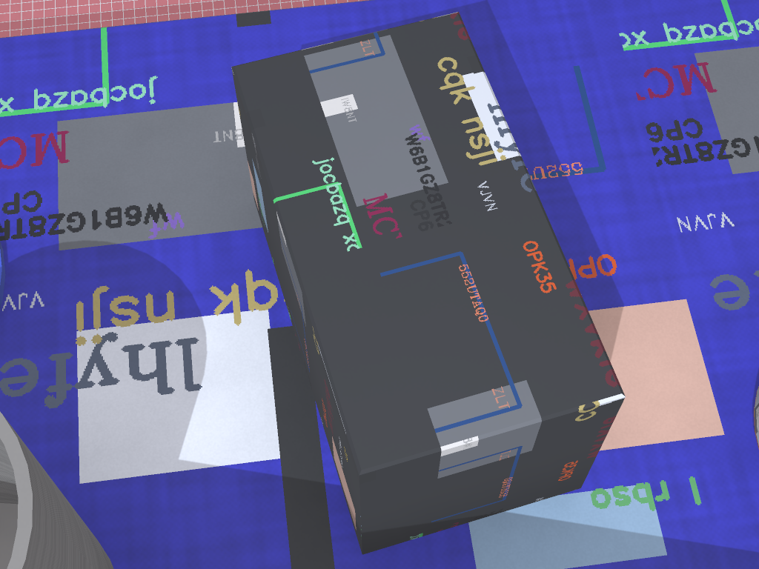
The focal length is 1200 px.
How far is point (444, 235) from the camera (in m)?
0.310
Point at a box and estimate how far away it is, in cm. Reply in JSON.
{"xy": [422, 281], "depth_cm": 30.4}
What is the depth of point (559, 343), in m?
0.296
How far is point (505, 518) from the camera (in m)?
0.350
